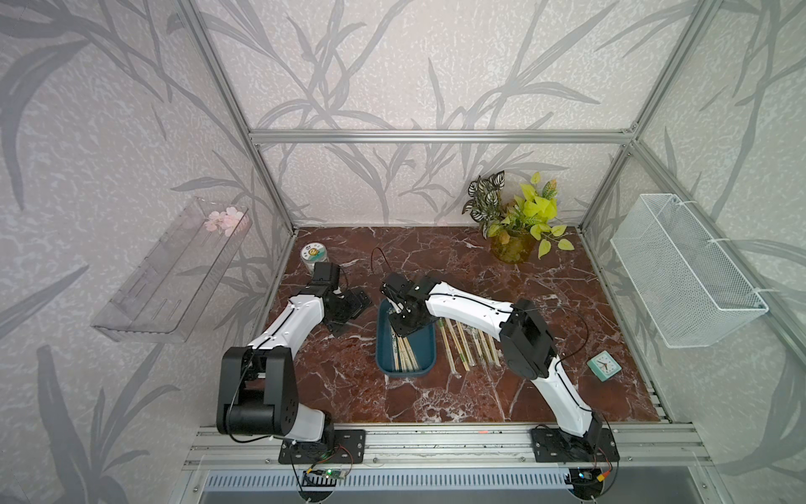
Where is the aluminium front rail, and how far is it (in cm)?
(642, 446), 76.4 cm
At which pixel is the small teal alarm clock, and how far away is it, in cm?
(603, 364), 86.0 cm
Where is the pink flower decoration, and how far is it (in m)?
(231, 220), 0.772 m
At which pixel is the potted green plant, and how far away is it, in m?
(511, 227), 0.981 m
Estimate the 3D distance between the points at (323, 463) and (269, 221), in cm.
80.2
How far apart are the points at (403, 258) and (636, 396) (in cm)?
79.8
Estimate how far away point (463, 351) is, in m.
0.905
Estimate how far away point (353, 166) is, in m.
1.065
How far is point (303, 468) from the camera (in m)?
0.724
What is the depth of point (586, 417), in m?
0.641
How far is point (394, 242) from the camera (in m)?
1.180
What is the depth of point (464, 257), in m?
1.137
